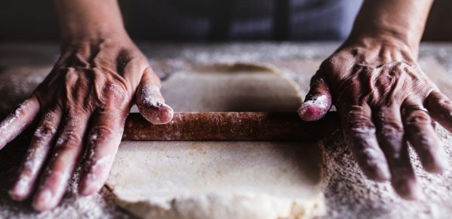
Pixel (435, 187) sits 19.1in from the camera.
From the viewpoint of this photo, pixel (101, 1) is 26.5in away.
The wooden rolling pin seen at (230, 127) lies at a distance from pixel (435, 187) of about 7.5in.
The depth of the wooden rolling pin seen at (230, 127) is 21.3in.
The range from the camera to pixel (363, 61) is 22.3in.
